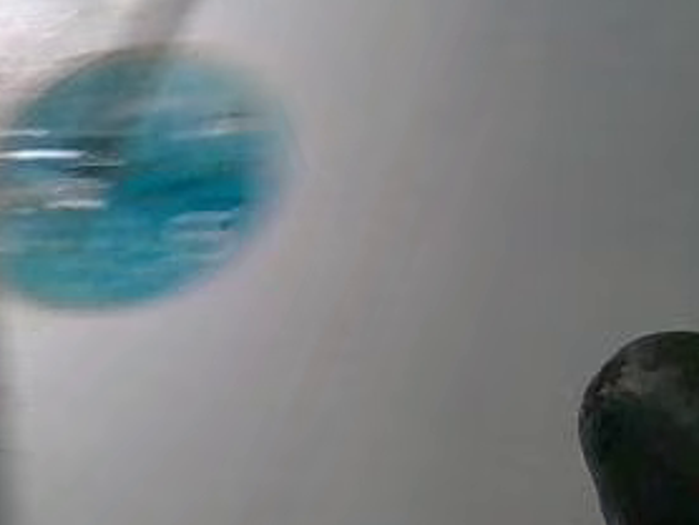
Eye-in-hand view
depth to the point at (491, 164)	0.325 m
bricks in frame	no
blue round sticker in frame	yes
